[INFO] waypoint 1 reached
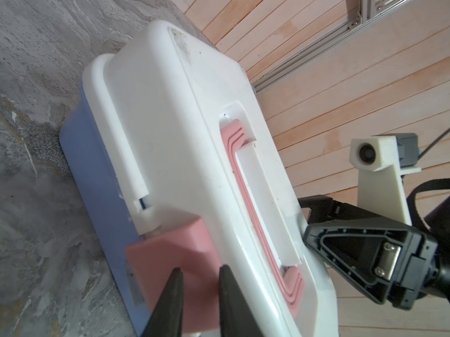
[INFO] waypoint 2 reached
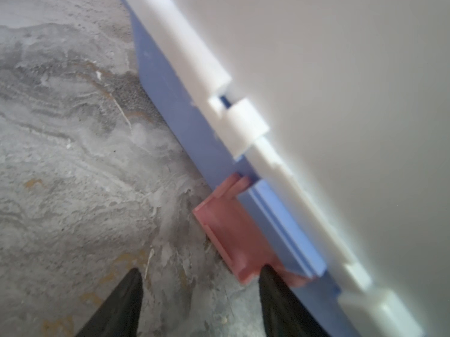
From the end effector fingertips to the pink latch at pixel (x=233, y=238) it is 26 mm.
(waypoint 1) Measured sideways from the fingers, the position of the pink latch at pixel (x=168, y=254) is 15 mm left.
